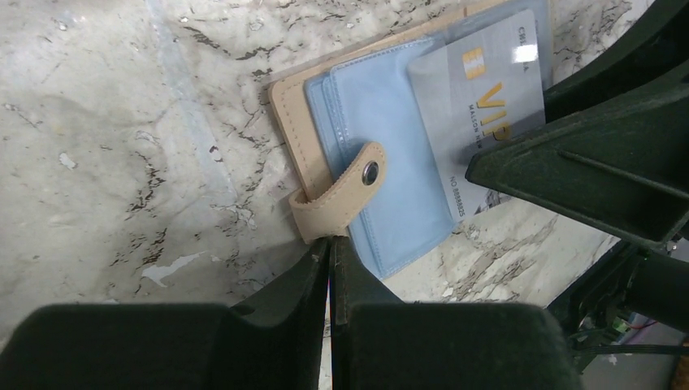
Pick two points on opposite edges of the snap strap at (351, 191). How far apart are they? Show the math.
Real span ~ 4.2 cm
Edges: (298, 227), (386, 168)
Span in pixels = sqrt((386 - 298)**2 + (227 - 168)**2) = 106 px
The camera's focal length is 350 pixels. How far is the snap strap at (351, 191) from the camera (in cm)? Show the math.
Distance = focal length * real span / span in pixels = 350 * 4.2 / 106 = 13.9 cm
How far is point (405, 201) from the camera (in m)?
0.16
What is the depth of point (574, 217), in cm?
14.7
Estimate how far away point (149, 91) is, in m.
0.10
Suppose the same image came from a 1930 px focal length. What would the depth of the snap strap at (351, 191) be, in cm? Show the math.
Distance = focal length * real span / span in pixels = 1930 * 4.2 / 106 = 76.5 cm
